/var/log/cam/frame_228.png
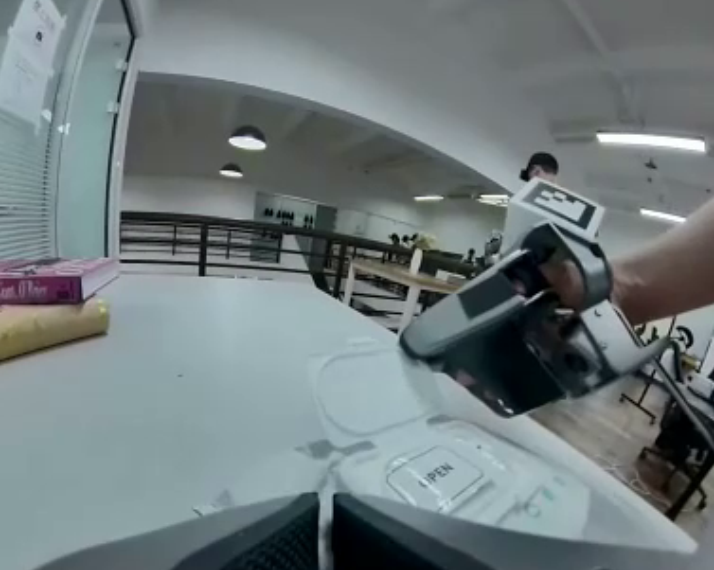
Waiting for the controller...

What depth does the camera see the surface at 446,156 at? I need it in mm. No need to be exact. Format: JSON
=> {"estimate_mm": 3337}
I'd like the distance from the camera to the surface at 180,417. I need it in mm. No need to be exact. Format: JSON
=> {"estimate_mm": 168}
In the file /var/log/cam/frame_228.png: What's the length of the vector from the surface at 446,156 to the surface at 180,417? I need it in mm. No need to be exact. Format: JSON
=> {"estimate_mm": 3748}
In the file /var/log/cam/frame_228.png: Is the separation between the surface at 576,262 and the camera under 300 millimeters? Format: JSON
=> {"estimate": true}
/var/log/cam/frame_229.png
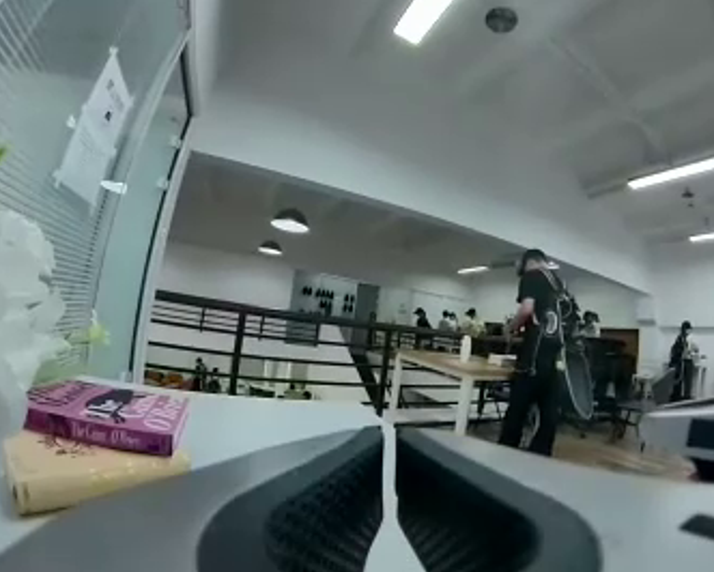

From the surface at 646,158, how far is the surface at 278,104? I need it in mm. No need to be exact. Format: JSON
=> {"estimate_mm": 4791}
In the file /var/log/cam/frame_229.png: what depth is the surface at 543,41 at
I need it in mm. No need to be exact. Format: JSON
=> {"estimate_mm": 2287}
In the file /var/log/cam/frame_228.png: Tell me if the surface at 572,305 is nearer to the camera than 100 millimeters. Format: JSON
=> {"estimate": false}
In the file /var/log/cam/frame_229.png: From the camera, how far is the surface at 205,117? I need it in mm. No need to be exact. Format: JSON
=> {"estimate_mm": 2454}
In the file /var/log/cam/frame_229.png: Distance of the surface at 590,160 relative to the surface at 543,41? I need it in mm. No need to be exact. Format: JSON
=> {"estimate_mm": 2231}
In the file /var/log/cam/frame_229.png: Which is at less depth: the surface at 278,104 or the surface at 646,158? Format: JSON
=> {"estimate": "surface at 278,104"}
